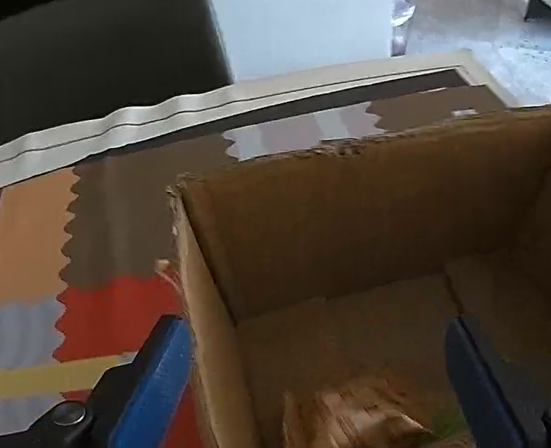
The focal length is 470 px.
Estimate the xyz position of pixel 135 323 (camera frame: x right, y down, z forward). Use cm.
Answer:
(-11.0, 7.8, 34.7)

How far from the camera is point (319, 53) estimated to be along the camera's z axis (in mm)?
1354

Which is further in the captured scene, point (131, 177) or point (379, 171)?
point (131, 177)

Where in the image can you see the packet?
[354,427]

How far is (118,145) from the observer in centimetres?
49.5

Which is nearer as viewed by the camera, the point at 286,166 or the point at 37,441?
the point at 37,441

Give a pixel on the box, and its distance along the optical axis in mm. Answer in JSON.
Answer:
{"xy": [400, 219], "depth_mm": 272}

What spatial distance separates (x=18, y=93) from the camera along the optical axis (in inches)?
23.09

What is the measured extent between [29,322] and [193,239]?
22.3 cm

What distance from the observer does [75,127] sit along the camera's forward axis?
20.73 inches

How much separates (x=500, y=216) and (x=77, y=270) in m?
0.346

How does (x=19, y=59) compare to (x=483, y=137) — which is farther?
(x=19, y=59)

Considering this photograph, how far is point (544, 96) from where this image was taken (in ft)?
5.464

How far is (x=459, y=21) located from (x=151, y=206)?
224.9 cm

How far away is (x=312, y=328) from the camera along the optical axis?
1.039 feet

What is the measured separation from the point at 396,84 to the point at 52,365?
46.0 cm

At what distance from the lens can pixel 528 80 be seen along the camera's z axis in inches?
68.87

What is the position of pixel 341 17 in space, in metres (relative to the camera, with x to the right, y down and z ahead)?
(0.188, -0.606, 1.269)

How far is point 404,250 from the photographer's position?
301mm
